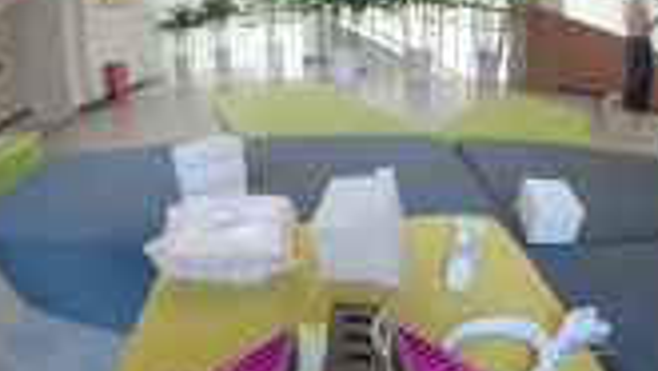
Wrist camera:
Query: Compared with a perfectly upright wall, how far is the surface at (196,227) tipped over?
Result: 86°
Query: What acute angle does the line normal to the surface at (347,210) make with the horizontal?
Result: 81°
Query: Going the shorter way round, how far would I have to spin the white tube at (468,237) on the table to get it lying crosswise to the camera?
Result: 61°
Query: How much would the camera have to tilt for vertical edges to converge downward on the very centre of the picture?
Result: 62°
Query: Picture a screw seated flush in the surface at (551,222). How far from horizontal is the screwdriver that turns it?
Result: 5°
